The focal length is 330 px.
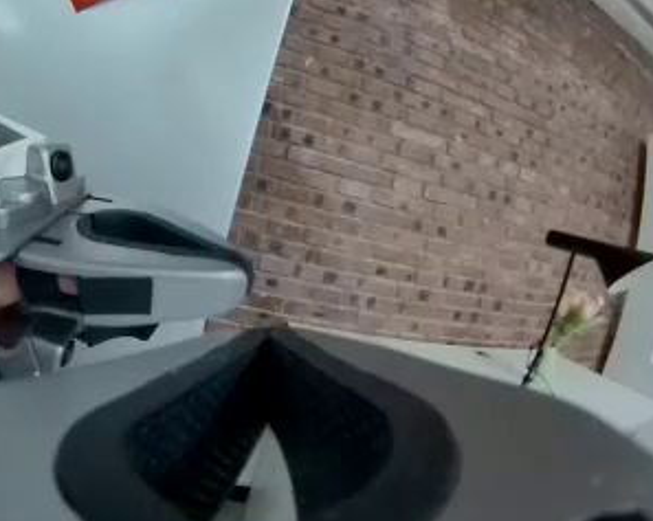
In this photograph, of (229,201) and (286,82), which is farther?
(286,82)

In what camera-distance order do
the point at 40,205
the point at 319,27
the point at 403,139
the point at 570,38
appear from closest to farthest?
the point at 40,205 < the point at 319,27 < the point at 403,139 < the point at 570,38

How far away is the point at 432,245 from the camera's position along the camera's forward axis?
1180 mm

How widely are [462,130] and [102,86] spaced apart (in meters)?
1.158

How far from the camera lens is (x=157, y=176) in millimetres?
336

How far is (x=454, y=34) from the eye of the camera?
1022mm

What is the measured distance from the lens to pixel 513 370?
4.049 feet

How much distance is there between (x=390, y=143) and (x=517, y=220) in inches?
25.68

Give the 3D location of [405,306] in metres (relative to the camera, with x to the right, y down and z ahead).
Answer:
(0.274, 0.165, 1.206)

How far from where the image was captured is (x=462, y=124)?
1.111 m

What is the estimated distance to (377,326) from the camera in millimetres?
1190

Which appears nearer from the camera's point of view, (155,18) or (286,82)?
(155,18)

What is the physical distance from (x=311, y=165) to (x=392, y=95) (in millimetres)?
372

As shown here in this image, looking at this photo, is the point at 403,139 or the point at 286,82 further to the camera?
the point at 403,139

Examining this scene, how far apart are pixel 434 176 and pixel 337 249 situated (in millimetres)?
421

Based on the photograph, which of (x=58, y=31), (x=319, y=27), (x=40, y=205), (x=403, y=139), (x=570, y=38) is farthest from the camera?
(x=570, y=38)

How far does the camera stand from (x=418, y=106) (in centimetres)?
104.3

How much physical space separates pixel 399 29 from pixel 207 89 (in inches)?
37.53

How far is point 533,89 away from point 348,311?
116.5 centimetres

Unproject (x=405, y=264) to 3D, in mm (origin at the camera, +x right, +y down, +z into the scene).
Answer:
(269, 20, 1166)

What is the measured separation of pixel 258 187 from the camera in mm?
954

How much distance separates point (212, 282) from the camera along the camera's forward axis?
0.137m

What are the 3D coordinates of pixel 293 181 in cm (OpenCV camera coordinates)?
(-9.7, -23.5, 98.0)
